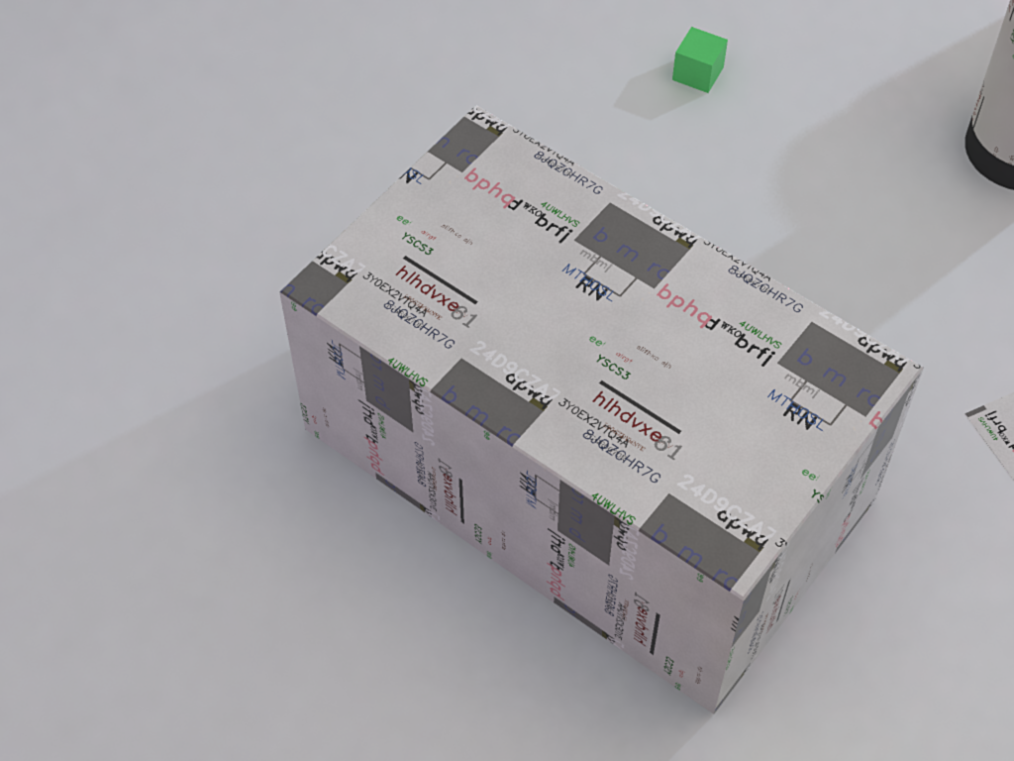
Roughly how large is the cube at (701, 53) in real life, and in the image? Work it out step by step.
Physical span ≈ 2.4 cm
Edges: (690, 85), (709, 33)
Span in the image = √((709 - 690)² + (85 - 33)²) = 55 px
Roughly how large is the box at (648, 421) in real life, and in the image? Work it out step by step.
Physical span ≈ 21.2 cm
Edges: (357, 218), (835, 552)
Span in the image = √((835 - 357)² + (552 - 218)²) = 583 px
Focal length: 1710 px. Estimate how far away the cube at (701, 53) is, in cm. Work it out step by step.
Depth = focal length · physical span / span in the image = 1710 · 2.4 / 55 = 74.6 cm
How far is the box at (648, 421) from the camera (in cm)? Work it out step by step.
Depth = focal length · physical span / span in the image = 1710 · 21.2 / 583 = 62.2 cm
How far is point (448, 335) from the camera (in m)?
0.586
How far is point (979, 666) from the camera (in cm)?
62.0
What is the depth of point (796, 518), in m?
0.547
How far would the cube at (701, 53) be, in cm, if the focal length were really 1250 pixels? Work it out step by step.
Depth = focal length · physical span / span in the image = 1250 · 2.4 / 55 = 54.5 cm
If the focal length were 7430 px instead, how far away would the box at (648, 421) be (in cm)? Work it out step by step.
Depth = focal length · physical span / span in the image = 7430 · 21.2 / 583 = 270.2 cm
